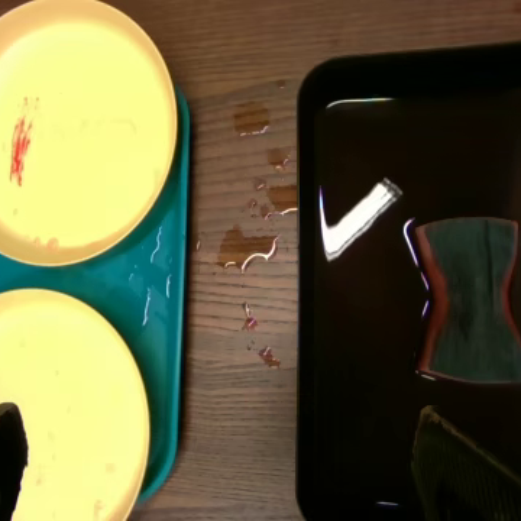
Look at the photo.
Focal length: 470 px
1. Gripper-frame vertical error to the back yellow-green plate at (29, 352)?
down 12.9 centimeters
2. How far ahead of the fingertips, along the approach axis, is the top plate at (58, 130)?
27.9 centimeters
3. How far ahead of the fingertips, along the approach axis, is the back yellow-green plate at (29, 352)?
20.4 centimeters
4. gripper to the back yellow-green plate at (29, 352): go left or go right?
left
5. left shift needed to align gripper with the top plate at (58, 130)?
yes
